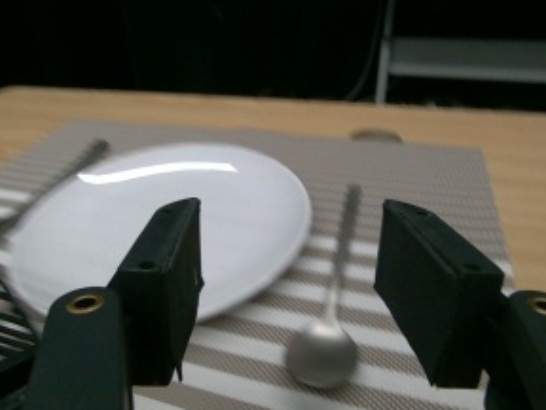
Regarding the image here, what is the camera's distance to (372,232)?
28.5 centimetres

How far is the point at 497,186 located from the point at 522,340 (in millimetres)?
297

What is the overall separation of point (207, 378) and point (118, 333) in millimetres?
156

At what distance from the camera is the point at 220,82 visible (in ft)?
5.41

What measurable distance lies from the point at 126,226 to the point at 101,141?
0.516 ft

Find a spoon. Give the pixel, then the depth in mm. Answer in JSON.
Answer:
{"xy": [327, 346], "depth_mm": 195}

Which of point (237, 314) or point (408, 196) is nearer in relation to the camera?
point (237, 314)

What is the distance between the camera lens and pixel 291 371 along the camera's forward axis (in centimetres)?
19.8

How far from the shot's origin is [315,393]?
19.2 centimetres

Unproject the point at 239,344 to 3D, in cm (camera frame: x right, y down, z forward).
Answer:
(-1.8, 7.3, 21.6)

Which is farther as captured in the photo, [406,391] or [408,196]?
[408,196]

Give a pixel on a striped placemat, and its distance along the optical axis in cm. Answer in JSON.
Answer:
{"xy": [423, 179], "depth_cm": 33.7}

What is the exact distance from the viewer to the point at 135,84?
146.7cm

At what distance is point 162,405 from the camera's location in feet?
0.63

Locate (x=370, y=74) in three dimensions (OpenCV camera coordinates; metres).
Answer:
(0.456, -0.610, 1.948)

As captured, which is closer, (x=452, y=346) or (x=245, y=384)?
(x=452, y=346)

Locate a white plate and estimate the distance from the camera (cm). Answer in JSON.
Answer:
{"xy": [124, 226], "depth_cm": 29.6}

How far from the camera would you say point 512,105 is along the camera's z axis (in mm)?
1911

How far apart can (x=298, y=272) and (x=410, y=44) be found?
1665 millimetres

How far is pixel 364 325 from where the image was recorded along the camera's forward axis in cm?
22.2
